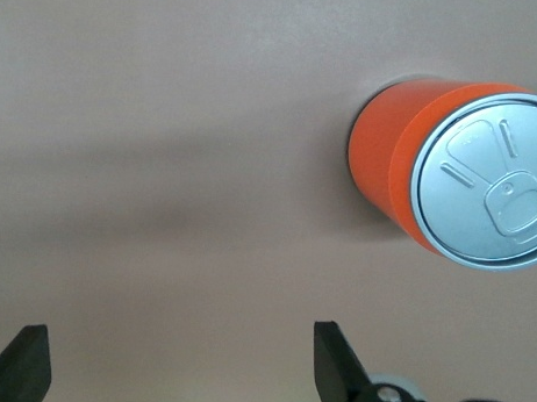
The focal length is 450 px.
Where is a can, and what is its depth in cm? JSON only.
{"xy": [471, 164], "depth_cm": 40.4}
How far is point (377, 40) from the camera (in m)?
0.580
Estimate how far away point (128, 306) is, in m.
0.677
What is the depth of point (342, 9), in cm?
57.5
